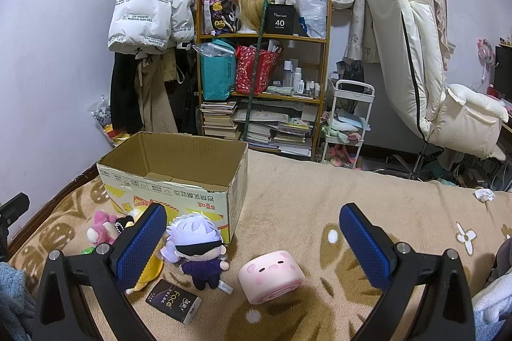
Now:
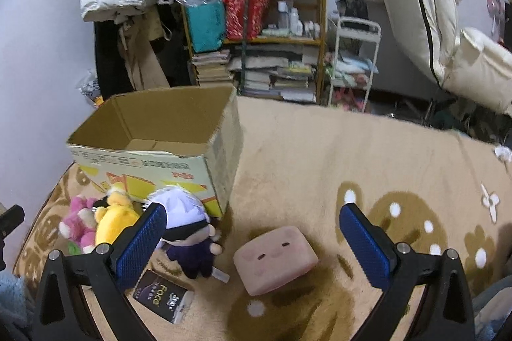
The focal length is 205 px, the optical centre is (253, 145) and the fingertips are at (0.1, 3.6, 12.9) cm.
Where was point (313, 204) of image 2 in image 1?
[302, 239]
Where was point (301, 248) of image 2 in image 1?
[292, 266]
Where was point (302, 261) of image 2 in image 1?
[293, 276]
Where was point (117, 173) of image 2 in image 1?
[145, 198]
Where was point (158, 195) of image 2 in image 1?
[182, 219]
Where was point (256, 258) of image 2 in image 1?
[257, 271]
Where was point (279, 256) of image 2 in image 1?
[275, 271]
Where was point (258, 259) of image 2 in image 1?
[259, 272]
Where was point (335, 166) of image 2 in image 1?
[323, 210]
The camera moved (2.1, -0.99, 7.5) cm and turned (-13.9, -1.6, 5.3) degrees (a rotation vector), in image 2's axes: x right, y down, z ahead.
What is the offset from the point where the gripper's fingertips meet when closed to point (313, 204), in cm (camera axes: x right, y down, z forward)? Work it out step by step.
In image 1: (302, 239)
Lens distortion: too large to triangulate
Depth ≈ 26.1 cm
Right of the camera ≈ 8.1 cm
Down from the camera ≈ 8.0 cm
Offset = (right, down, depth) − fingertips = (8.1, 8.0, 26.1) − (0.1, 3.6, 12.9) = (8.0, 4.4, 13.2) cm
Is that point where the fingertips would close? no
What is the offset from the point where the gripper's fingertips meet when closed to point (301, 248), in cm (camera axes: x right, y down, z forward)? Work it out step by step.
In image 1: (292, 266)
Lens distortion: too large to triangulate
Depth ≈ 17.7 cm
Right of the camera ≈ 4.6 cm
Down from the camera ≈ 10.0 cm
Offset = (right, down, depth) − fingertips = (4.6, 10.0, 17.7) − (0.1, 3.6, 12.9) = (4.5, 6.4, 4.8) cm
Is that point where the fingertips would close? no
